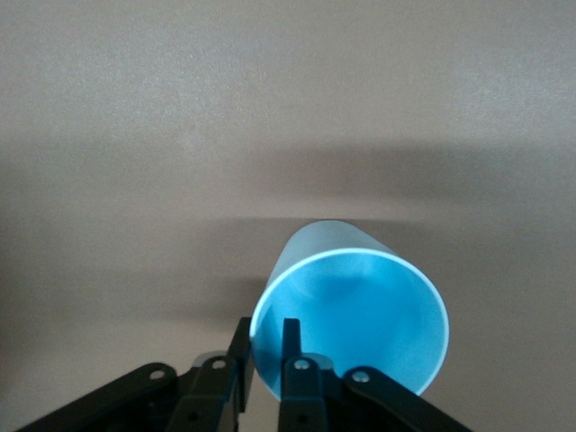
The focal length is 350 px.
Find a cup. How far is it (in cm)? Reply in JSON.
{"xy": [366, 308], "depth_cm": 19.1}
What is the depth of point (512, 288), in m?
0.22
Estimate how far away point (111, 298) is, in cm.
22.5
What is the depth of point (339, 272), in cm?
20.9
